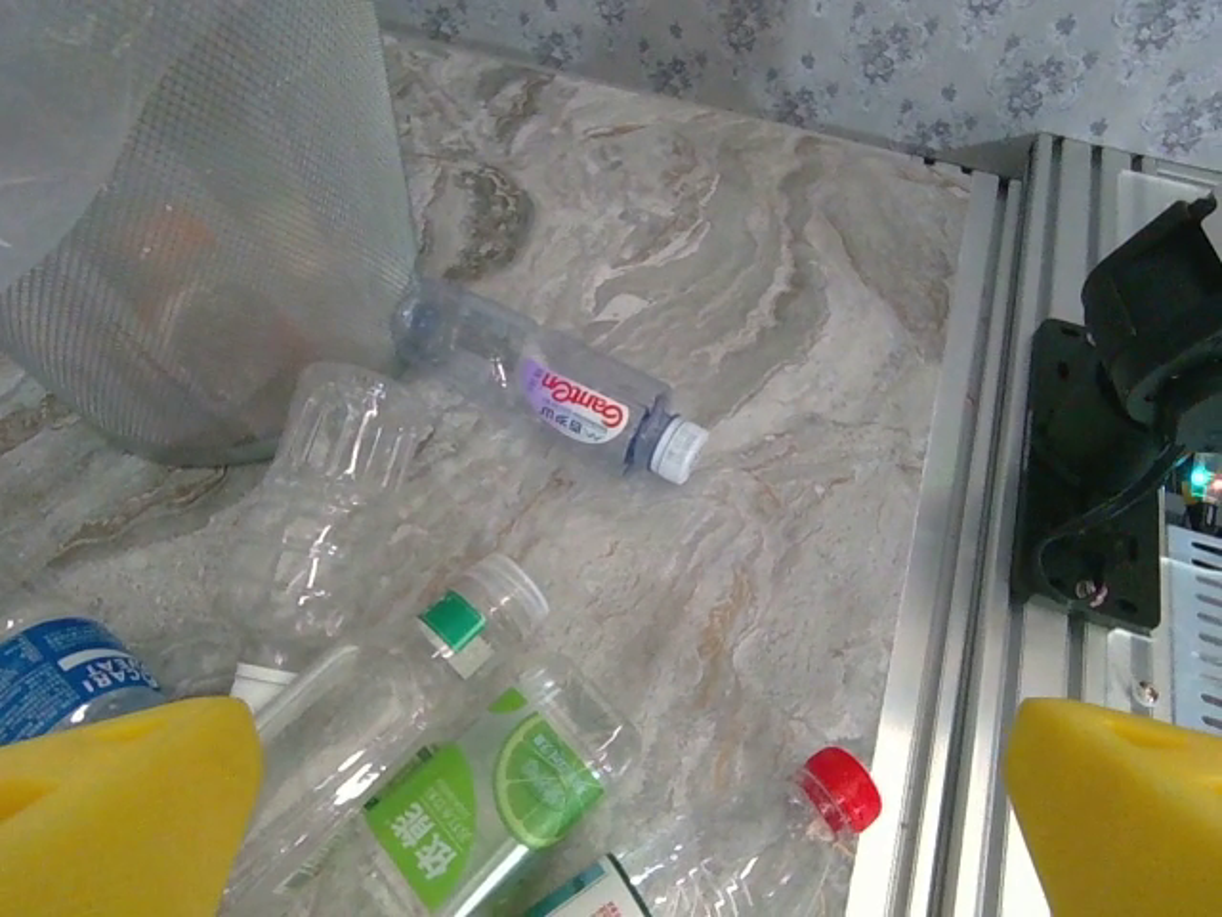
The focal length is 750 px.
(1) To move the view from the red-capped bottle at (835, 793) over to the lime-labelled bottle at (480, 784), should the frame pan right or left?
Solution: left
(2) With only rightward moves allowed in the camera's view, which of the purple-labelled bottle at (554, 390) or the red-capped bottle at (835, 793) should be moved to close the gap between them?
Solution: the purple-labelled bottle
